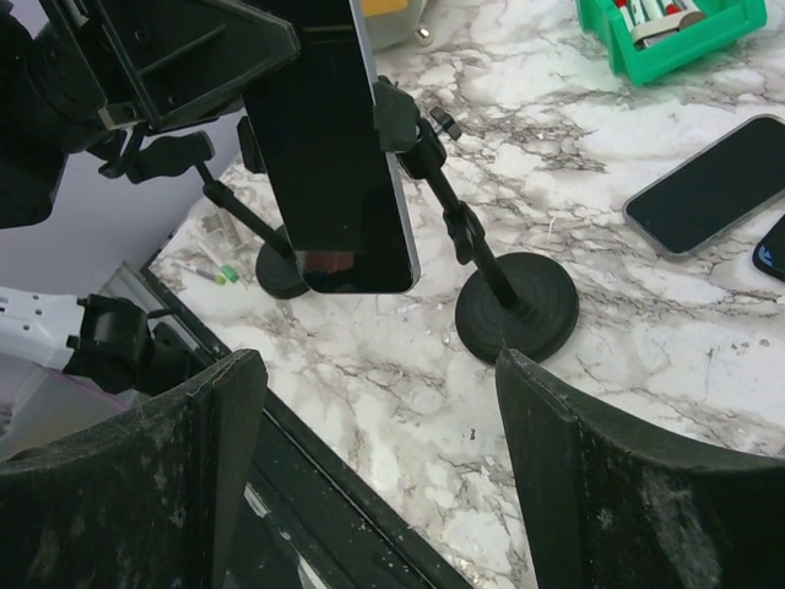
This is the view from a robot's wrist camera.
**Would the phone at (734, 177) be on the left or right hand side of a person looking over the camera's shoulder?**
right

**If you push the phone sideways from its right side, as seen from the camera, does it move away from the gripper or toward the gripper?**
toward the gripper

